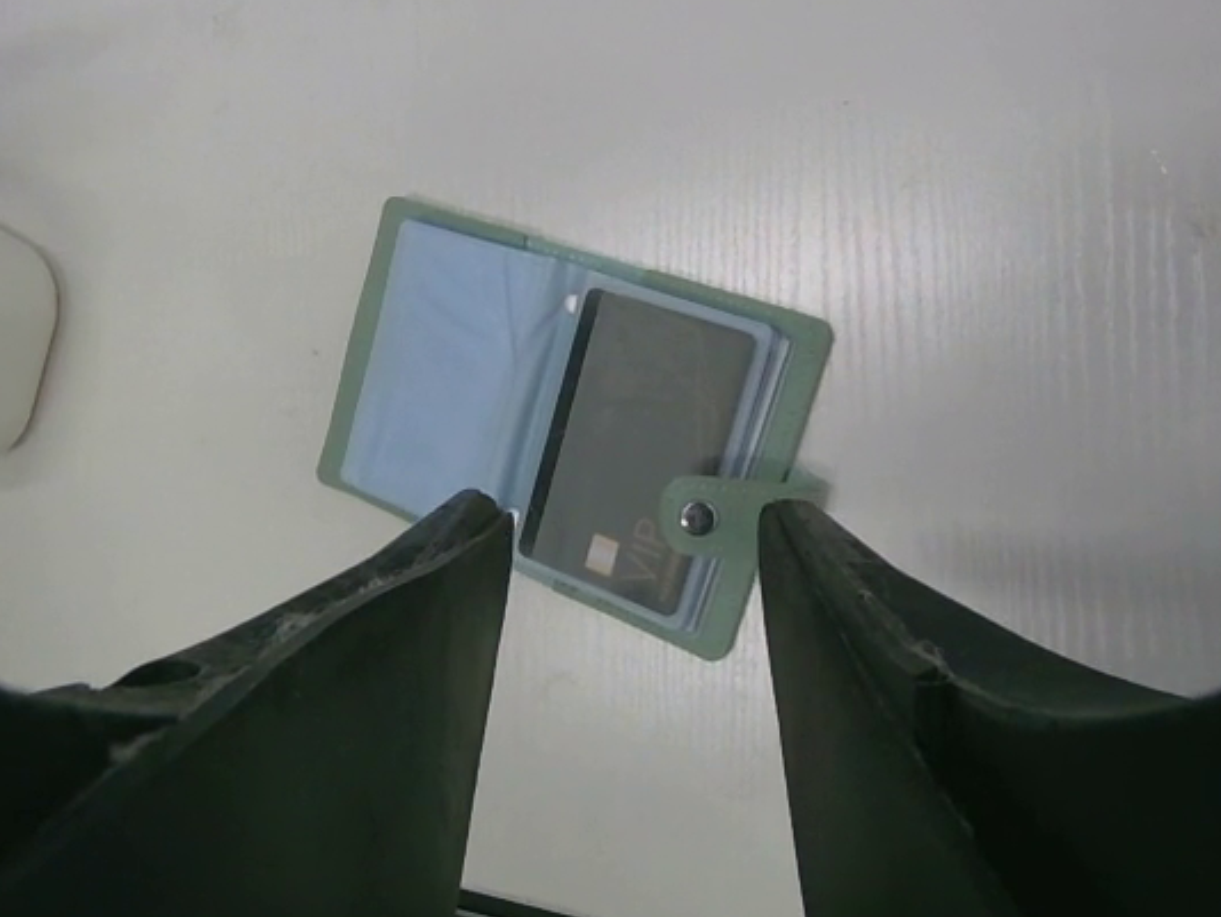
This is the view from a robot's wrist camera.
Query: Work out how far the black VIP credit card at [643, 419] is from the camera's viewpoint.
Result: 26.4 cm
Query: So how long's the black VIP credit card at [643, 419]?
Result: 8.5 cm
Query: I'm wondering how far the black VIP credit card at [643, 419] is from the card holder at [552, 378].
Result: 3.4 cm
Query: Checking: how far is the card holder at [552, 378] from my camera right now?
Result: 27.7 cm
